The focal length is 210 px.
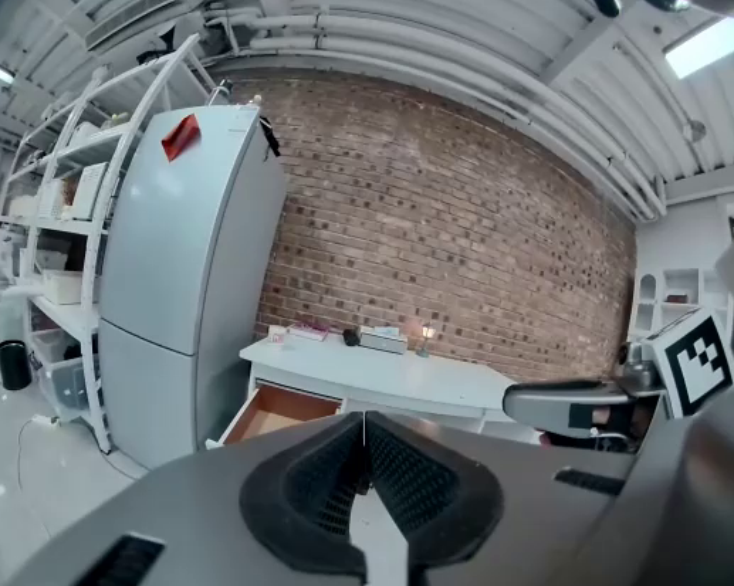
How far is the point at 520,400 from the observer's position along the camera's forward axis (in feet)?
0.46

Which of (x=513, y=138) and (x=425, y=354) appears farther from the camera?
(x=513, y=138)

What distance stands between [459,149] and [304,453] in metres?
1.71

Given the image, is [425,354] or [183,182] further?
[425,354]

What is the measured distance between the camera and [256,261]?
939 mm

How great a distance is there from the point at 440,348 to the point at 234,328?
3.636 feet

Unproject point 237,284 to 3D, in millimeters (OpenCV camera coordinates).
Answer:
(-526, -41, 799)

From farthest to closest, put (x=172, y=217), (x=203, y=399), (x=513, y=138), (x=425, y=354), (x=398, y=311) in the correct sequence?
(x=513, y=138) > (x=398, y=311) > (x=425, y=354) > (x=203, y=399) > (x=172, y=217)

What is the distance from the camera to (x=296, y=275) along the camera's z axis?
1.16 meters

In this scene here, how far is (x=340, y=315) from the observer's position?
1179mm

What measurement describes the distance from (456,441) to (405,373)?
75.6cm

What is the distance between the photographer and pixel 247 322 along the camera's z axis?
972mm

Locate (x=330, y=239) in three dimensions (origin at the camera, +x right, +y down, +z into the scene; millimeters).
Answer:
(-205, -304, 1180)

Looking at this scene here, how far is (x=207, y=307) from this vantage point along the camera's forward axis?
23.74 inches

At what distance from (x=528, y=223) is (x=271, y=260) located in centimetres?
171.2

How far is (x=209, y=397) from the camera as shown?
0.66m

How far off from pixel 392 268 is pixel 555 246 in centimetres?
130.8

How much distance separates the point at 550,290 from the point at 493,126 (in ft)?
4.24

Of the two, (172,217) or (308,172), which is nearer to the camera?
(172,217)

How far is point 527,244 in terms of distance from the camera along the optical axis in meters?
1.29

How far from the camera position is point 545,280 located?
1.31m

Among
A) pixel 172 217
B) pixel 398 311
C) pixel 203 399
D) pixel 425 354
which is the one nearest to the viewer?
pixel 172 217

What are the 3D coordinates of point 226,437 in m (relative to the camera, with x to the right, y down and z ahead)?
(-0.363, 0.369, 0.420)
